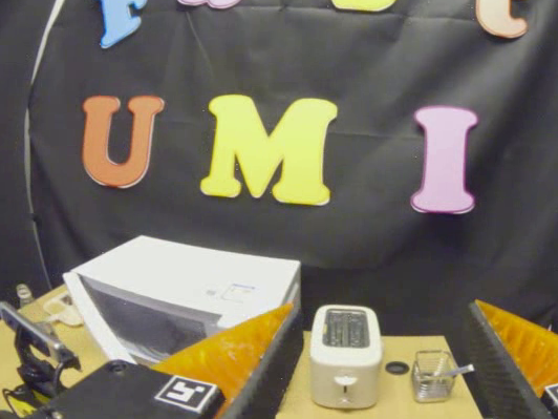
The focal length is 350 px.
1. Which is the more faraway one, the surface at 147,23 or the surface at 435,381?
the surface at 147,23
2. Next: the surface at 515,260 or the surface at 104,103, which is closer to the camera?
the surface at 515,260
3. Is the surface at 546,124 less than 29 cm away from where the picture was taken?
no
